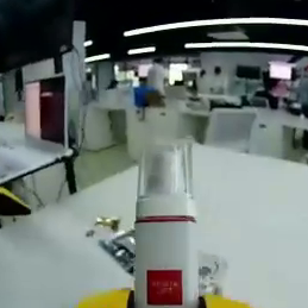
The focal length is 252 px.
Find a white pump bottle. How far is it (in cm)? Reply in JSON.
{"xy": [164, 260], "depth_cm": 10.0}
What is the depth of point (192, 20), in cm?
454.4
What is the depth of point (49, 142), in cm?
79.2
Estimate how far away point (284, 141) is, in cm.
250.3
